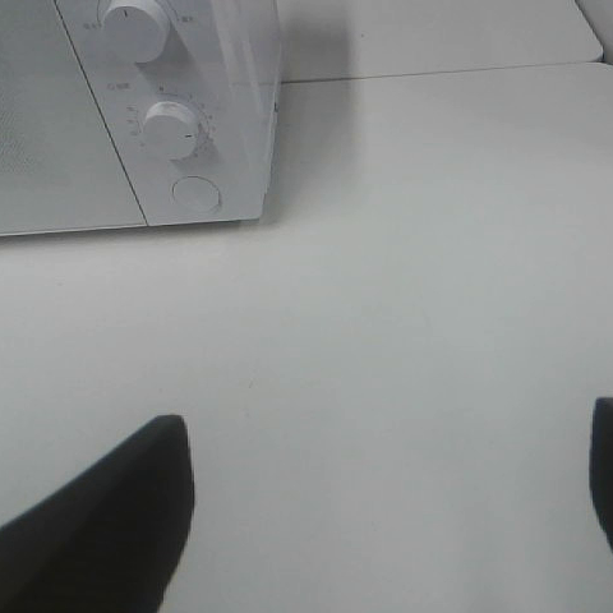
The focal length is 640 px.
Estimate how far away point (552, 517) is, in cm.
35.7
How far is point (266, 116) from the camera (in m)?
0.552
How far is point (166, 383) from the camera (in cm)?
43.1
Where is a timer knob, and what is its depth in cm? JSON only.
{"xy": [173, 128], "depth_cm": 43.6}
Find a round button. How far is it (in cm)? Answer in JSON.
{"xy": [198, 194], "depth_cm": 49.8}
